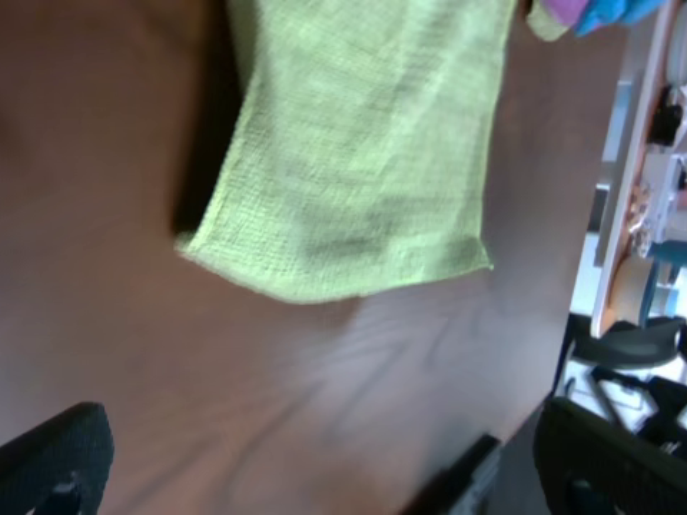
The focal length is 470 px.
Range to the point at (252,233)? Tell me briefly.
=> 18.6 centimeters from the camera.
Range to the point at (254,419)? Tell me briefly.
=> 25.7 centimeters from the camera.
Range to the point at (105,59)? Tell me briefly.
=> 15.5 centimeters from the camera.
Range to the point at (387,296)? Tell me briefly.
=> 34.2 centimeters from the camera.
